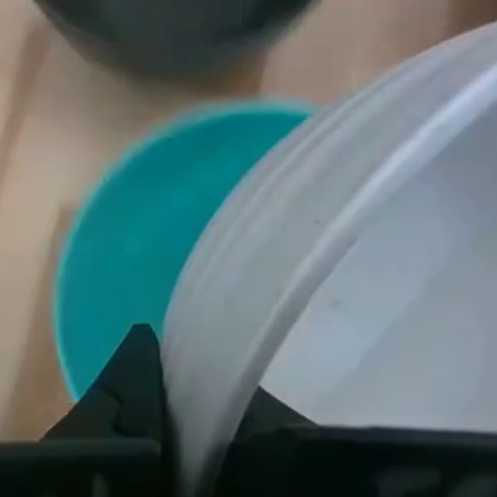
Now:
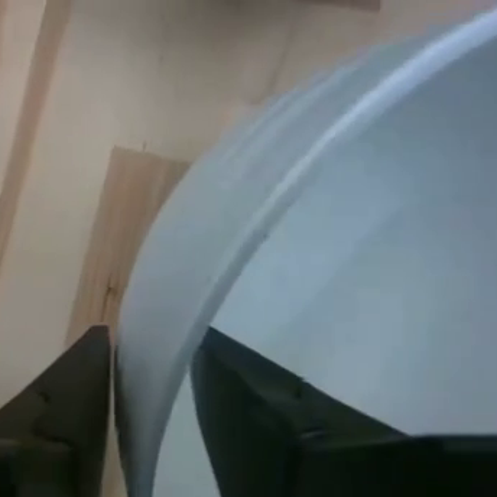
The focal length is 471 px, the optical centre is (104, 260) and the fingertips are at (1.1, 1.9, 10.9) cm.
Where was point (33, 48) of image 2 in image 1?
[1, 133]
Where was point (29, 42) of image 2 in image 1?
out of view
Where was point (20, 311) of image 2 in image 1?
out of view
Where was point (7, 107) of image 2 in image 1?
out of view
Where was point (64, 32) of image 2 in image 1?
[24, 121]
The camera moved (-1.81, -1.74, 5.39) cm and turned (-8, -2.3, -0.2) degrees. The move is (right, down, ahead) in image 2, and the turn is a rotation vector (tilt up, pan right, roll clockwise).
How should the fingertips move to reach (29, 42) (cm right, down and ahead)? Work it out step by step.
In image 1: out of view, so can't triangulate
Depth by eye: about 20.1 cm
Right of the camera = (x - centre x) * depth / focal length = (29 - 104) * 20.1 / 471 = -3.2 cm
Down from the camera = (y - centre y) * depth / focal length = (42 - 260) * 20.1 / 471 = -9.3 cm
From the fingertips = (right, down, depth) - fingertips = (-3.2, -9.3, 20.1) - (1.1, 1.9, 10.9) = (-4.3, -11.2, 9.2) cm
If I closed now, would that point be between the fingertips? no
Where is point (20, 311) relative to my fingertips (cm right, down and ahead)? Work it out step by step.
In image 1: out of view, so can't triangulate
Depth by eye: about 20.3 cm
Right of the camera = (x - centre x) * depth / focal length = (20 - 104) * 20.3 / 471 = -3.6 cm
Down from the camera = (y - centre y) * depth / focal length = (311 - 260) * 20.3 / 471 = 2.2 cm
From the fingertips = (right, down, depth) - fingertips = (-3.6, 2.2, 20.3) - (1.1, 1.9, 10.9) = (-4.7, 0.3, 9.4) cm
If I closed now, would that point be between the fingertips? no
